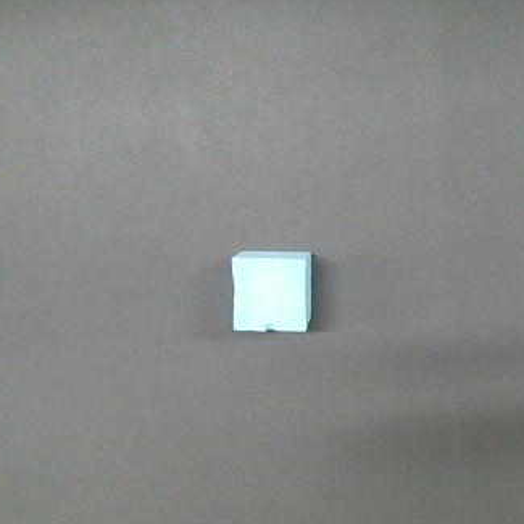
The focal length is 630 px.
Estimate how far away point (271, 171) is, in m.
0.538
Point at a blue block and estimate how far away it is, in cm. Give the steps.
Position in the image: (273, 279)
Edge pixels: (271, 252), (271, 331)
Size in the image = 331 - 252 = 79 px
Physical size ≈ 6.4 cm
Depth = focal length · physical size / size in the image = 630 · 6.4 / 79 = 51.0 cm
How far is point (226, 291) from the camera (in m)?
0.563
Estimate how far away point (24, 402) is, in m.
0.587
